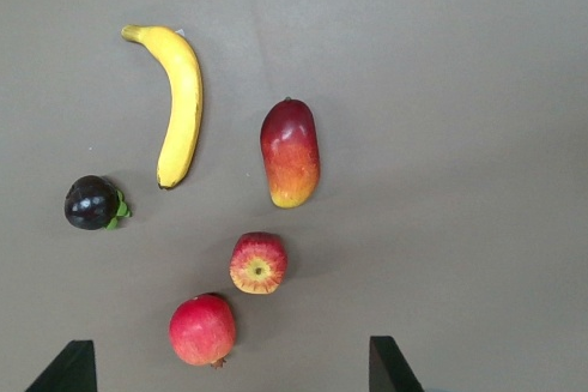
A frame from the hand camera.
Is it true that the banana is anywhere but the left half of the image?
No

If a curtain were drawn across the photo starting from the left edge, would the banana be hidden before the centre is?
Yes

